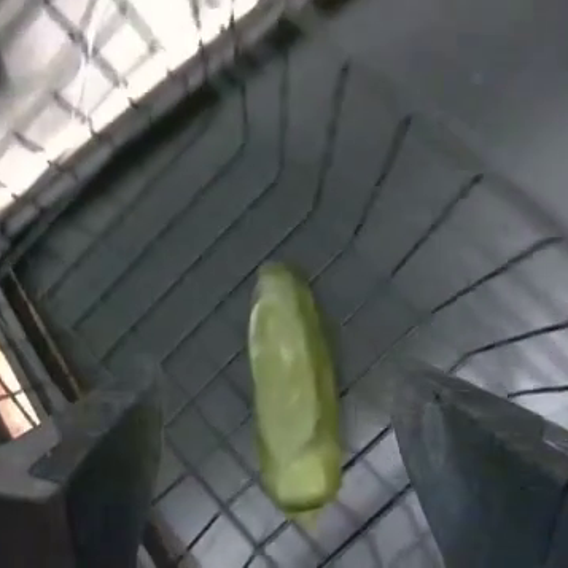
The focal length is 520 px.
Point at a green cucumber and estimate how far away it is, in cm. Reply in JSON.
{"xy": [293, 385], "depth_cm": 25.0}
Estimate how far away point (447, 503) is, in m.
0.082
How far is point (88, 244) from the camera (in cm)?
32.1
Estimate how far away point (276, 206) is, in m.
0.294
